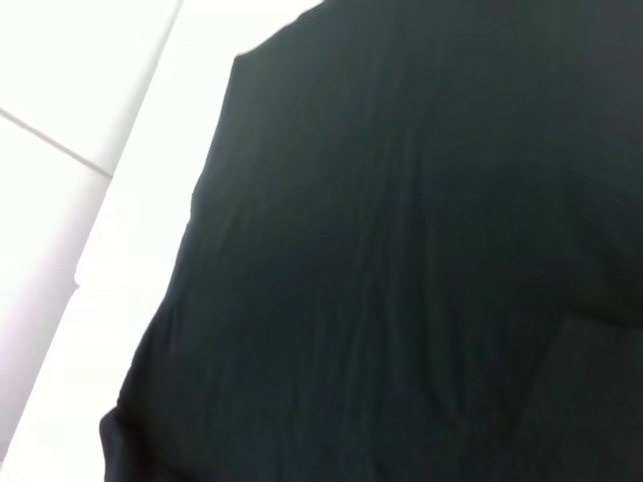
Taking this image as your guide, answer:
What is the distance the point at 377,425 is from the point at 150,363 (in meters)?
0.282

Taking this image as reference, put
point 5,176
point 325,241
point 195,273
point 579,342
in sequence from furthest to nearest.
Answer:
point 5,176, point 195,273, point 325,241, point 579,342

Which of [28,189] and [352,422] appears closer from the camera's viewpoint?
[352,422]

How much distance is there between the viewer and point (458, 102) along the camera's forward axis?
1.451ft

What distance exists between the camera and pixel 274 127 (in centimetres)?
61.4

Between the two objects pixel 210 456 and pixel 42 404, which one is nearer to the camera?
pixel 210 456

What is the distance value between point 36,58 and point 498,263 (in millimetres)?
754

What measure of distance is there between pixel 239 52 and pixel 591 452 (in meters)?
0.635

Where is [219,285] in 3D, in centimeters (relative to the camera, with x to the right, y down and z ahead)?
(-9.8, 3.9, 55.2)

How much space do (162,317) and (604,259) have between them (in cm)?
41.7

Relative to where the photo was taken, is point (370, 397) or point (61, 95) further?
point (61, 95)

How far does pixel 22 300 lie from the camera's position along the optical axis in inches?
31.70

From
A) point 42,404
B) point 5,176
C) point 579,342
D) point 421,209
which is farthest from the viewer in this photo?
point 5,176

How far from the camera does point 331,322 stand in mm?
432

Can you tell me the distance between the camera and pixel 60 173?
85.9cm

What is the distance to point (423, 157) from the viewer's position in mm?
443

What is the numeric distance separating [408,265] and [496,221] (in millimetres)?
66

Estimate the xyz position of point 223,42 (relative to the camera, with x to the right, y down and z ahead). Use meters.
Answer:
(-0.140, -0.269, 0.821)

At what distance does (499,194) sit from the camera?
0.381 meters

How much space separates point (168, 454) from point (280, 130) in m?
0.313

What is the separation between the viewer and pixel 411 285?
1.300 ft

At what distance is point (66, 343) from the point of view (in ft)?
2.408

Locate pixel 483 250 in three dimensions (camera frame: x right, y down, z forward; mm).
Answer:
(95, 5, 370)
